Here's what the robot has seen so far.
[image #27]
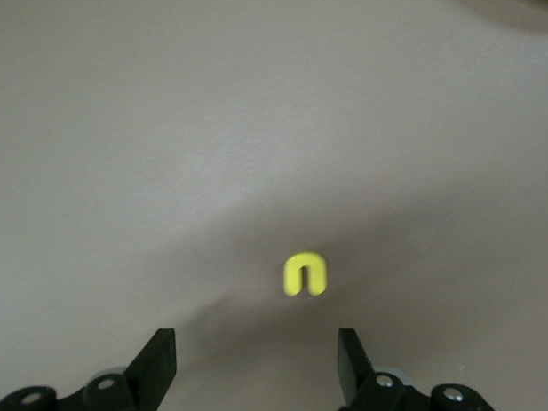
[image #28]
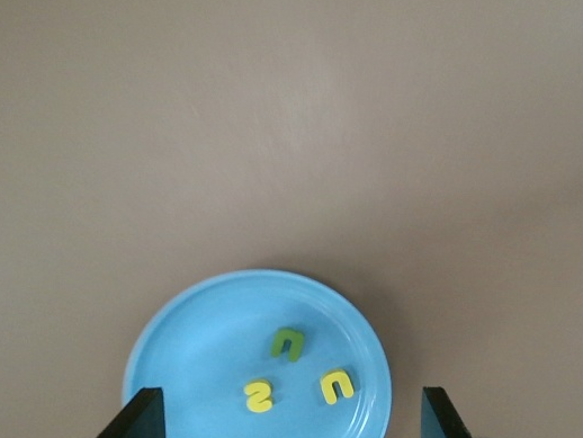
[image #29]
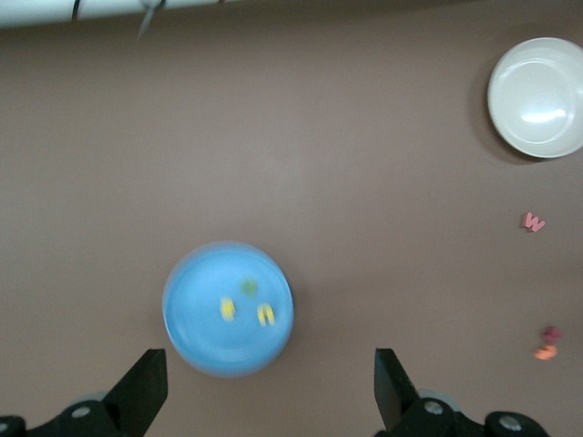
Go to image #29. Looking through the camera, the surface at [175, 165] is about 0.56 m away.
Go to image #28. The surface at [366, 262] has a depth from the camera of 0.34 m.
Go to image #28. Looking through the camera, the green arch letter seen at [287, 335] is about 0.34 m away.
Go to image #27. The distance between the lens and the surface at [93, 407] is 0.10 m.
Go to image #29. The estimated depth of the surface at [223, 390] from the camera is 0.57 m.
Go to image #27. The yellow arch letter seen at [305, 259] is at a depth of 0.20 m.
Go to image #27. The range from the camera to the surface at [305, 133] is 0.21 m.
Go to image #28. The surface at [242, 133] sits 0.34 m from the camera.
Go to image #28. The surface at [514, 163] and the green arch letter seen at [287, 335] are 0.23 m apart.
